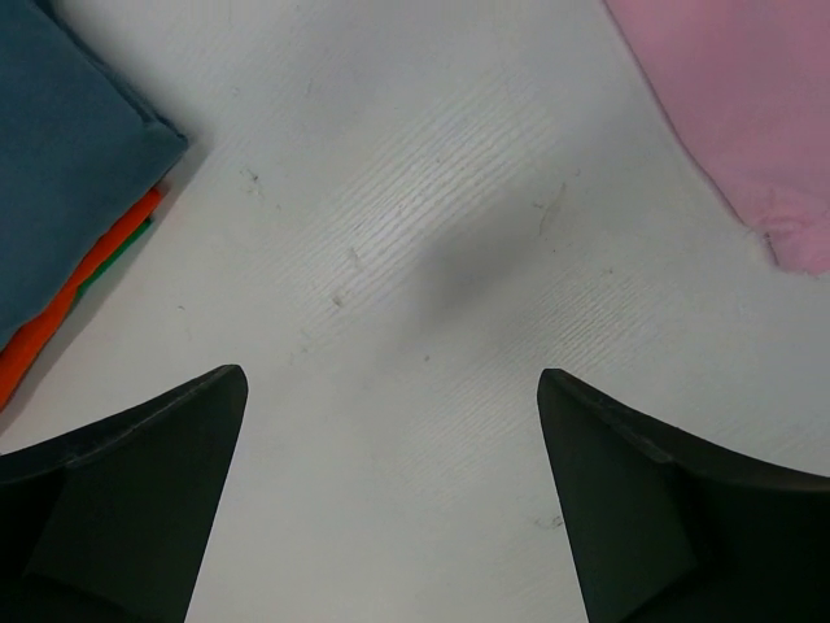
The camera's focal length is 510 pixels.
Q1. For the pink cloth seen at (735, 68), what's the left/right correction for the gripper, in millimeters?
A1. Should be 161 millimeters right.

Q2. Still short of the pink cloth seen at (735, 68) after the jaws advance 400 millimeters straight ahead? Write 1 for yes and 0 for no.
A2. 0

